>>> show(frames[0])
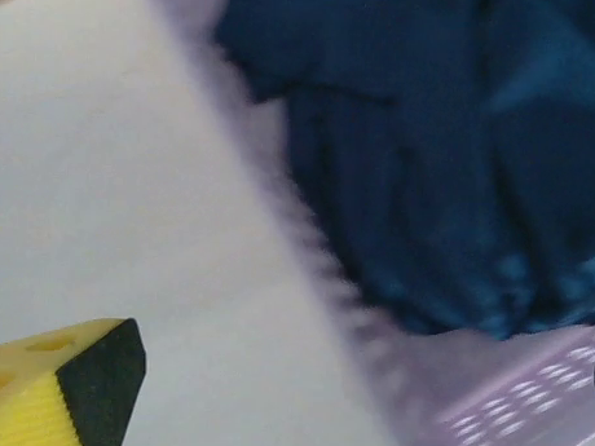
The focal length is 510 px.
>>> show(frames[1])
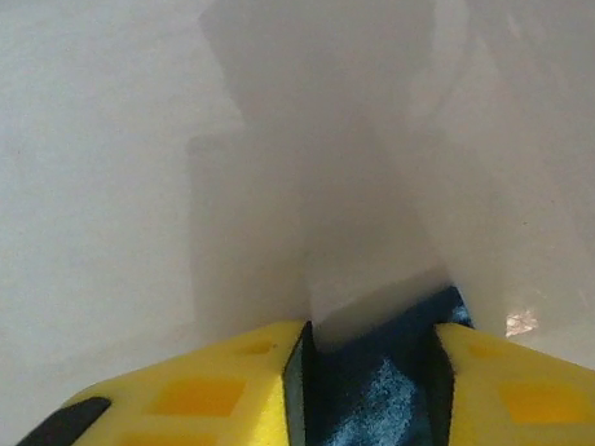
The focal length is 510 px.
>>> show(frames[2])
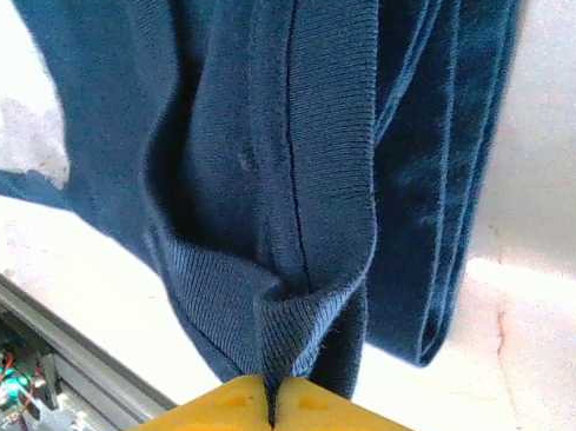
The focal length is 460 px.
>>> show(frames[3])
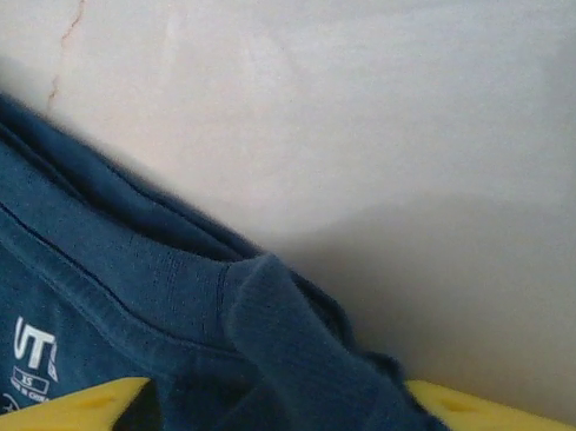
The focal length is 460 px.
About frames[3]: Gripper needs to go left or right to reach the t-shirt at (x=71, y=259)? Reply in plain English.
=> Relative to the end effector, the t-shirt at (x=71, y=259) falls on the left.
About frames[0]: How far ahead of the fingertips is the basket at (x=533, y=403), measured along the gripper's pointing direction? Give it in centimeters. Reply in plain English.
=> The along-axis distance from the fingertips to the basket at (x=533, y=403) works out to 7.0 centimetres.
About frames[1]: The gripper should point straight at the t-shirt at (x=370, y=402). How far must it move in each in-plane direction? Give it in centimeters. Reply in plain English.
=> In its own frame, the gripper should go toward the t-shirt at (x=370, y=402) by 0.0 centimetres right and 0.8 centimetres down.
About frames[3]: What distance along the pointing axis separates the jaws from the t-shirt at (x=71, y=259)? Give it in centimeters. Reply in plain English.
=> The forward offset of the t-shirt at (x=71, y=259) from the gripper's fingertips along the gripper's axis is 3.2 centimetres.
